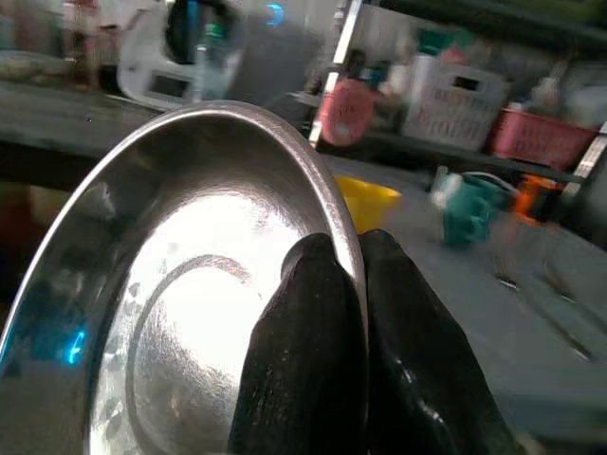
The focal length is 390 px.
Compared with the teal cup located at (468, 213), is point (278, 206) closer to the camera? yep
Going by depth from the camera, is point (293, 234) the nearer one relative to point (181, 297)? yep
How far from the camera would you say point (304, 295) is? 67 millimetres
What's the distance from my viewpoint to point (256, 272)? 135 millimetres
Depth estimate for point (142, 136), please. 149 millimetres
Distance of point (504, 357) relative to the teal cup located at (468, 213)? 234 millimetres
